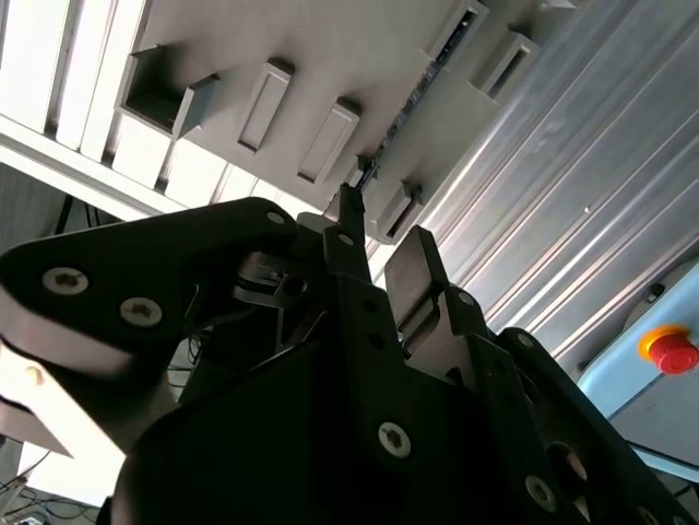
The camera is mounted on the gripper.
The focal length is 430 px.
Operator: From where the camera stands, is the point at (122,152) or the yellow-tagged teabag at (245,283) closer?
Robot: This photo doesn't show any yellow-tagged teabag.
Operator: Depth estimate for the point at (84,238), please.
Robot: 7.9 cm
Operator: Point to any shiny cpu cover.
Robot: I can't spot any shiny cpu cover.
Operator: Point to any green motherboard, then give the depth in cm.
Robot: I don't see the green motherboard anywhere in the frame.
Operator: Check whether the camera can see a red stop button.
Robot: yes
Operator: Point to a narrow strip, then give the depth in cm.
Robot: (431,71), 24.6 cm
